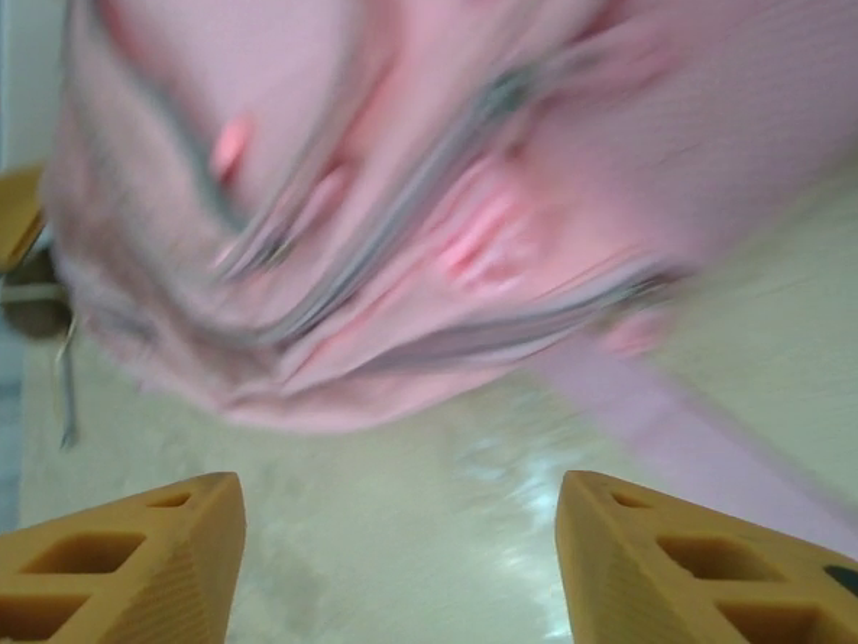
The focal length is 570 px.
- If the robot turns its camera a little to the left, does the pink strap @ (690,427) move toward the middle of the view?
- no
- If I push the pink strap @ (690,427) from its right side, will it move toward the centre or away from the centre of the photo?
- toward the centre
